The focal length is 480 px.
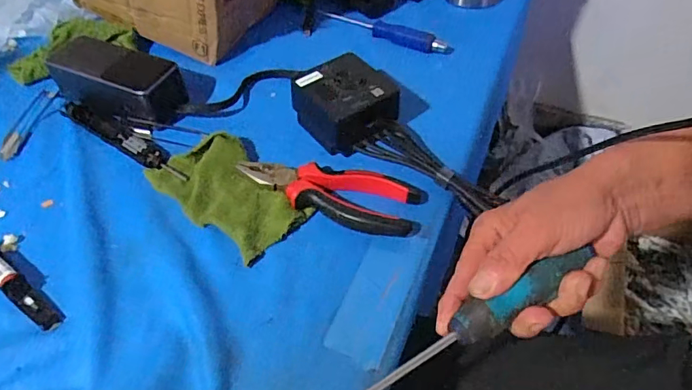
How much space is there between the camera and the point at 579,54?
0.860 meters

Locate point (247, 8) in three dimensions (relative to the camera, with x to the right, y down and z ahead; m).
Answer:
(-0.111, -0.209, 0.545)

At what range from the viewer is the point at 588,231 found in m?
0.306

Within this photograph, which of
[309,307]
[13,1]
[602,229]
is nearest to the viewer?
[602,229]

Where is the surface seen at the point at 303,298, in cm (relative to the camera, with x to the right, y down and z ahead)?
(-3.1, 7.5, 35.4)

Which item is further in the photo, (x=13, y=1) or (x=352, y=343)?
(x=13, y=1)

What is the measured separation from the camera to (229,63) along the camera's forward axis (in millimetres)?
545

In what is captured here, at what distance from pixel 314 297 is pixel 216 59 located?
31.5 cm

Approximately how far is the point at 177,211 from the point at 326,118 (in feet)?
0.501

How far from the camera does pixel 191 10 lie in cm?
49.5

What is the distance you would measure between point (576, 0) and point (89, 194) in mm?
792

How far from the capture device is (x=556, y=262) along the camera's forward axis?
308 mm

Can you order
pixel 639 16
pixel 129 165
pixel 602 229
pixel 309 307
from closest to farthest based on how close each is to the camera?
pixel 602 229
pixel 309 307
pixel 129 165
pixel 639 16

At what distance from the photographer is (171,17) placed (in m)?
0.511

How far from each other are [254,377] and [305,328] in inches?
1.81

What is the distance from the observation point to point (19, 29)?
57.0 cm

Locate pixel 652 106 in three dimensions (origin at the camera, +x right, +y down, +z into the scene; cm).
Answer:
(54.7, -15.8, 86.4)

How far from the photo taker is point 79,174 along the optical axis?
439 millimetres

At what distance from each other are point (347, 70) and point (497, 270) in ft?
0.805

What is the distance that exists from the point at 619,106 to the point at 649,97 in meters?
0.048

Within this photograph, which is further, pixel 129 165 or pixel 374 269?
pixel 129 165

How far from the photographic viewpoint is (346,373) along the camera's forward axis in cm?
32.3

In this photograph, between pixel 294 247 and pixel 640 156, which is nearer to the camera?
pixel 640 156
